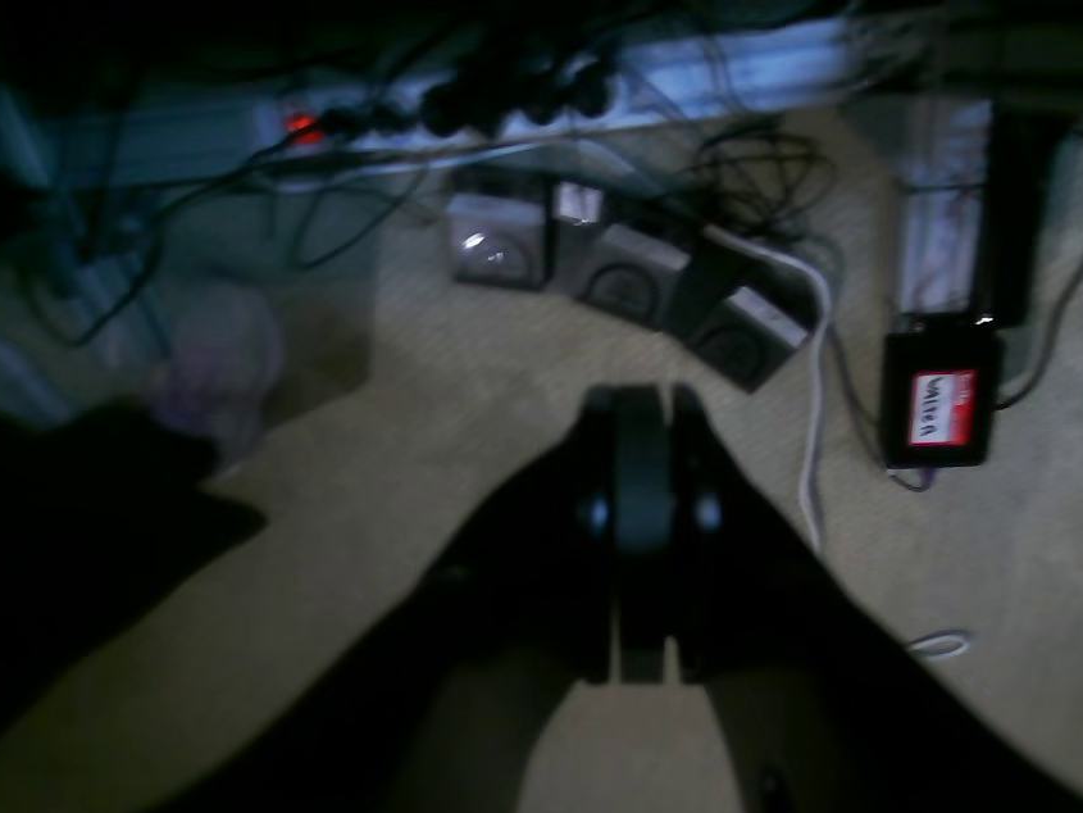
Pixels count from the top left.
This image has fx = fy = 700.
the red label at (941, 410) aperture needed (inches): 2.5
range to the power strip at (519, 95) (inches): 23.1
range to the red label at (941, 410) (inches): 27.9
